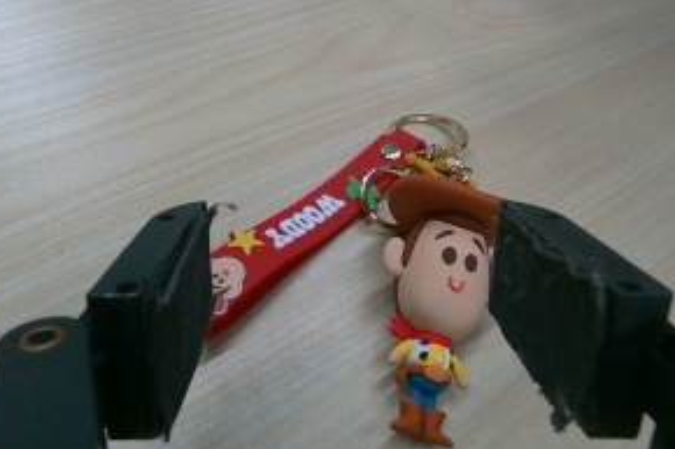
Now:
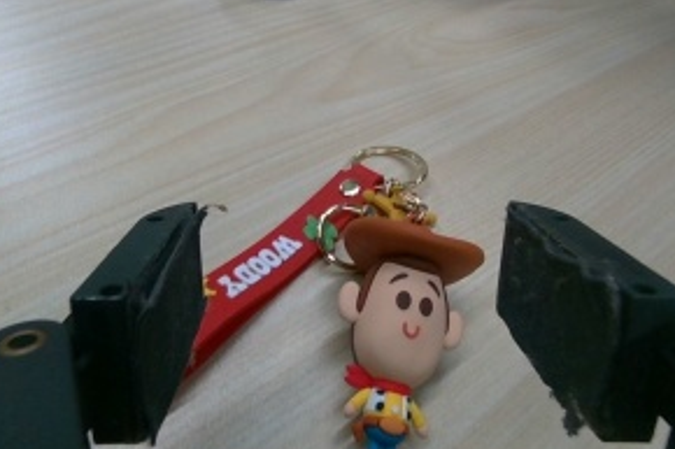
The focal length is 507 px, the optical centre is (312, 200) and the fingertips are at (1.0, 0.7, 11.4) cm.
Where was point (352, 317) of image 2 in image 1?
[397, 271]
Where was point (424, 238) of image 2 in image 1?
[471, 196]
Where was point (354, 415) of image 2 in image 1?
[398, 363]
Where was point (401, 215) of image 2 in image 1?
[444, 178]
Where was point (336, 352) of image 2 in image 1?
[379, 305]
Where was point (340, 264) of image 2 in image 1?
[383, 223]
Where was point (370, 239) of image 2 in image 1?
[416, 196]
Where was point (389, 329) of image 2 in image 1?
[434, 282]
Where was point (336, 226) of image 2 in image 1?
[378, 188]
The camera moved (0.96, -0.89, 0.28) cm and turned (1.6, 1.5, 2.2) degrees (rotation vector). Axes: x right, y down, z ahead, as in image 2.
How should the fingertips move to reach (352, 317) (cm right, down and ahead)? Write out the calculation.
Same point in image 1: (397, 271)
Lens distortion: small
With the camera's turn undone = (397, 271) rotated by (-1.6, -1.5, -2.2) degrees = (387, 282)
Disparity in x = 387 - 352 = 35 px
Pixels from centre = 387 - 312 = 75 px
Depth = (focal length * move right - pixels from centre * move ahead) / disparity = (507 * 0.96 - 75 * 0.28) / 35 = (486.72 - 21) / 35 = 465.72 / 35 = 13.3 cm
Right of the camera = (x - centre x) * depth / focal length = (352 - 312) * 13.3 / 507 = 1.0 cm
Down from the camera = (y - centre y) * depth / focal length = (317 - 200) * 13.3 / 507 = 3.1 cm
Offset = (right, down, depth) - fingertips = (1.0, 3.1, 13.3) - (1.0, 0.7, 11.4) = (0.0, 2.4, 1.9) cm
If I closed now, would that point be between the fingertips? no
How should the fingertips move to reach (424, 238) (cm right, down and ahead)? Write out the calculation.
Same point in image 1: (471, 196)
Lens distortion: small
With the camera's turn undone = (471, 196) rotated by (-1.6, -1.5, -2.2) degrees = (457, 204)
Disparity in y = 204 - 238 = -34 px
Pixels from centre = 204 - 200 = 4 px
Depth = (focal length * move down - pixels from centre * move ahead) / disparity = (507 * (-0.89) - 4 * 0.28) / (-34) = (-451.23 - 1.12) / (-34) = -452.35 / (-34) = 13.3 cm
Right of the camera = (x - centre x) * depth / focal length = (424 - 312) * 13.3 / 507 = 2.9 cm
Down from the camera = (y - centre y) * depth / focal length = (238 - 200) * 13.3 / 507 = 1.0 cm
Offset = (right, down, depth) - fingertips = (2.9, 1.0, 13.3) - (1.0, 0.7, 11.4) = (1.9, 0.3, 1.9) cm
If I closed now, would that point be between the fingertips? no
